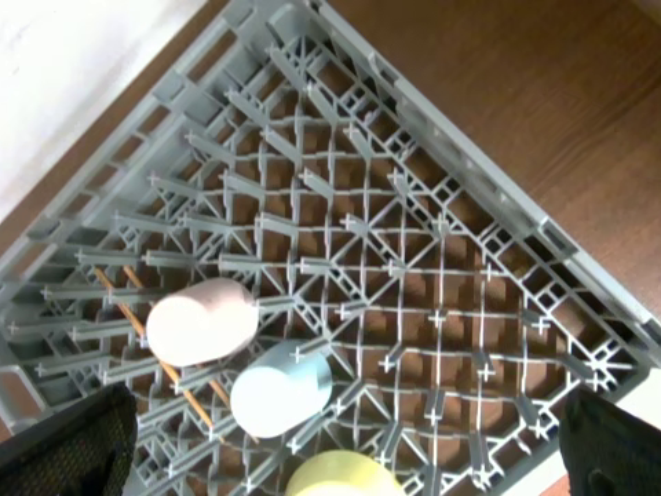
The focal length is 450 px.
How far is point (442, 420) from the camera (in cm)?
42.0
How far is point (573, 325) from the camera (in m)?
0.398
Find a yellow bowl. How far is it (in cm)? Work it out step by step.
Pixel: (339, 474)
Edges: (294, 473), (391, 473)
Apparent span = 391 - 294 = 97 px
Actual span ≈ 8.6 cm
Distance from the camera = focal length × actual span / apparent span = 450 × 8.6 / 97 = 39.9 cm
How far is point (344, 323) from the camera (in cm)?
44.5
